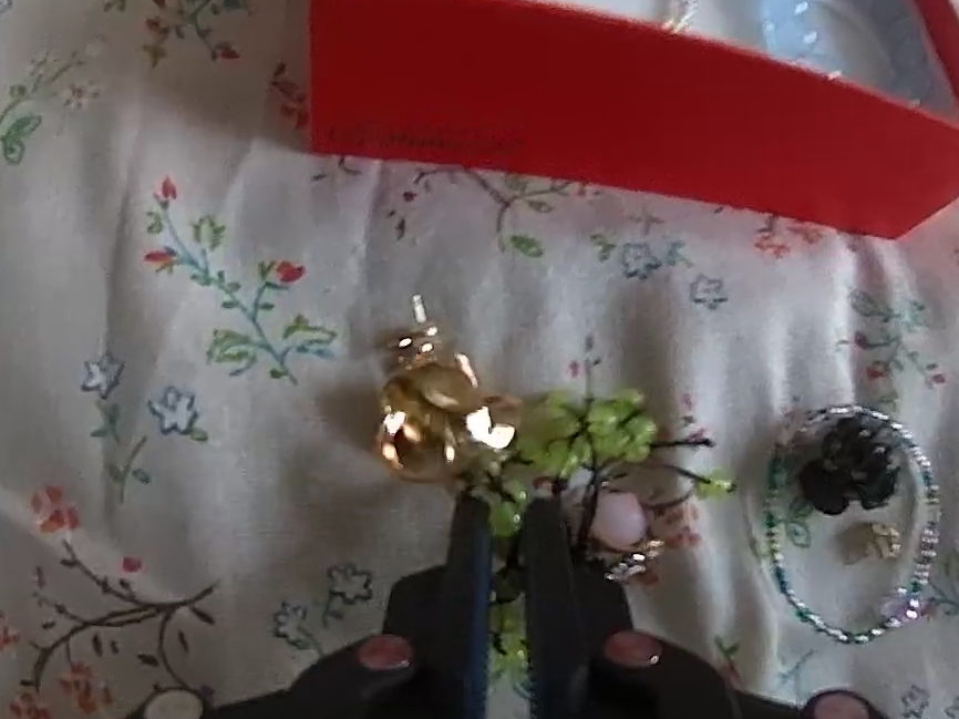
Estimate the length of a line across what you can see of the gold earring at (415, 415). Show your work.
True size ≈ 2.5 cm
Endpoints: (379, 451), (470, 363)
Size in pixels = √((470 − 379)² + (451 − 363)²) = 127 px
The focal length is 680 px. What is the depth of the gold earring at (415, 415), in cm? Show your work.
Distance from the camera = focal length × true size ÷ size in pixels = 680 × 2.5 ÷ 127 = 13.4 cm
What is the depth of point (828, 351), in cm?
16.6
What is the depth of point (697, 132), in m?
0.14
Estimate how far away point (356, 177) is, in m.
0.15
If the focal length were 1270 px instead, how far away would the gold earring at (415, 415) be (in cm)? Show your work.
Distance from the camera = focal length × true size ÷ size in pixels = 1270 × 2.5 ÷ 127 = 25.0 cm
